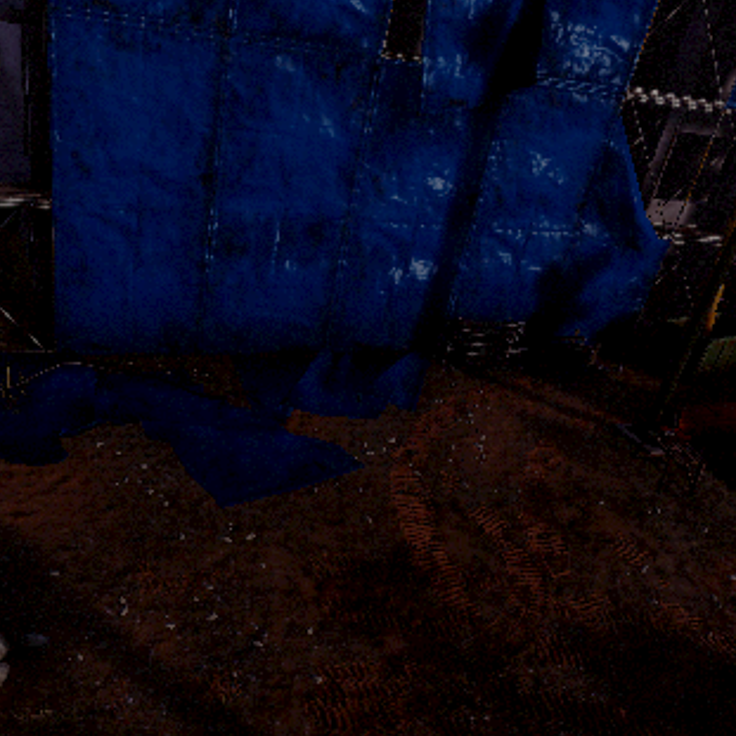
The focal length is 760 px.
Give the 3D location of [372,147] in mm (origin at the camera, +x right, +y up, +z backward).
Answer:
(-36, 5662, -21462)

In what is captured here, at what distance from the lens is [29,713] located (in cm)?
945

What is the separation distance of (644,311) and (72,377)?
74.0 feet

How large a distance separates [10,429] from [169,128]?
814cm

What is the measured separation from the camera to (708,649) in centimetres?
1428

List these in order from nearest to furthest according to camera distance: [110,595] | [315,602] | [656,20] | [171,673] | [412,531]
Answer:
[171,673] → [110,595] → [315,602] → [412,531] → [656,20]

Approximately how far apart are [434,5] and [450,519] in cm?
1253

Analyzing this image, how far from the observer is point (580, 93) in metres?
23.7

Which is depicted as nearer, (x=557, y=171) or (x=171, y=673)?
(x=171, y=673)

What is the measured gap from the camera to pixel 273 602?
12828mm

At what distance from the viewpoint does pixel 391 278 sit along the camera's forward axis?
23488 mm

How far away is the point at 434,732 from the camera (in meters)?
11.1

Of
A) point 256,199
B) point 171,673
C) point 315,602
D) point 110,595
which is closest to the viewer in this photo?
point 171,673

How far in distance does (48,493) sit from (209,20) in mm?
11341

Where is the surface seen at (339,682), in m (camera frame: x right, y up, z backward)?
(-0.47, -5.04, -11.49)

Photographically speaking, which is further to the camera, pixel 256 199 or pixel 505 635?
pixel 256 199

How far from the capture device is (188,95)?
61.5 ft

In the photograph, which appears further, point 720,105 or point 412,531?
point 720,105

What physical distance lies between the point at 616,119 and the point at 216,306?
42.7 ft

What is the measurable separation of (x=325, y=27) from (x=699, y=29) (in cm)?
1354

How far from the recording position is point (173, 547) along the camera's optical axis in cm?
1358

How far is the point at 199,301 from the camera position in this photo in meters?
21.0

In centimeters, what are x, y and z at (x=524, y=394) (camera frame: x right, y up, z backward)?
(456, -96, -2367)
